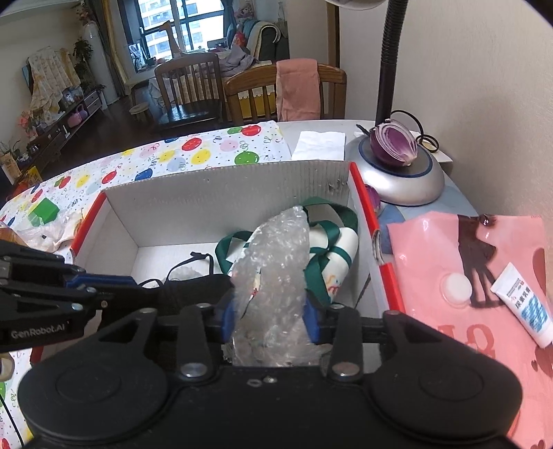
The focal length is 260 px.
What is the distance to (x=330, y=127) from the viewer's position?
477 millimetres

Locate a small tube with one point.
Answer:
(522, 307)

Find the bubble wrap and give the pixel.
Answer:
(277,276)

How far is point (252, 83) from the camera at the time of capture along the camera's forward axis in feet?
2.612

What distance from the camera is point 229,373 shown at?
2.17 inches

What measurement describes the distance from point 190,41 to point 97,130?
2.250 m

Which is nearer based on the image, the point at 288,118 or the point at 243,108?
the point at 288,118

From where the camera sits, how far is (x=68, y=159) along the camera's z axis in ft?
7.671

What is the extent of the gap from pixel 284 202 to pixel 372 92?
0.627 m

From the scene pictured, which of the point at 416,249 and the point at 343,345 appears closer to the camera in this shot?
the point at 343,345

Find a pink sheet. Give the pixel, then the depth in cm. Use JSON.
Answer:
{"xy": [467, 263], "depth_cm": 24.3}

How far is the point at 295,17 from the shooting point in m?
1.300

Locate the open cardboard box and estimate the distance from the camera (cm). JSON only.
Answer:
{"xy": [225, 193], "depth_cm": 25.8}

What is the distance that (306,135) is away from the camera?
463mm

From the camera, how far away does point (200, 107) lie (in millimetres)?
1462

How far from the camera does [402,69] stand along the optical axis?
465 millimetres

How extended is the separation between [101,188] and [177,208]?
0.995ft

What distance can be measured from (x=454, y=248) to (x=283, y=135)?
359 mm

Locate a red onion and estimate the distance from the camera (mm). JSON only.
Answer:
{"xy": [394, 149], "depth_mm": 306}

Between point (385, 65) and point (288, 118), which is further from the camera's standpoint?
point (288, 118)

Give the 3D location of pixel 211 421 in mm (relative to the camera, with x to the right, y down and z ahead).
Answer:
(-12, 37, 40)

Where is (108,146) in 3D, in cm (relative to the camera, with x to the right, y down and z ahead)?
(-178.7, -97.6, 229.0)
